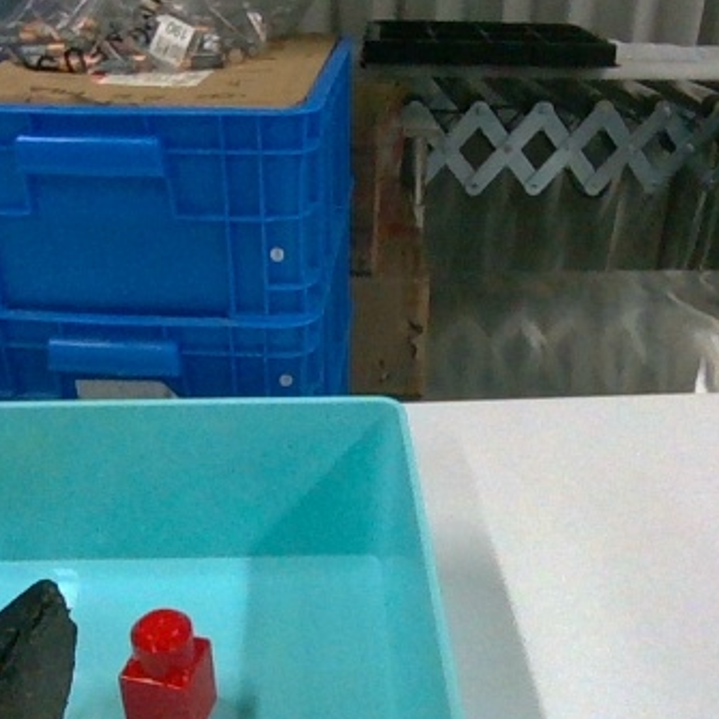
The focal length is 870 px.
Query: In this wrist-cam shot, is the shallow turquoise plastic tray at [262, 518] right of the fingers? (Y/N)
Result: N
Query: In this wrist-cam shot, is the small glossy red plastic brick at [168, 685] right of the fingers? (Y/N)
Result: N
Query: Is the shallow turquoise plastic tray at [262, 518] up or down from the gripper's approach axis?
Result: down
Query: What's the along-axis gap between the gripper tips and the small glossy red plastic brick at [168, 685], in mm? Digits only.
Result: 173
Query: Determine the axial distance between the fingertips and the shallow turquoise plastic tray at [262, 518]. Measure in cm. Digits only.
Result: 30.1
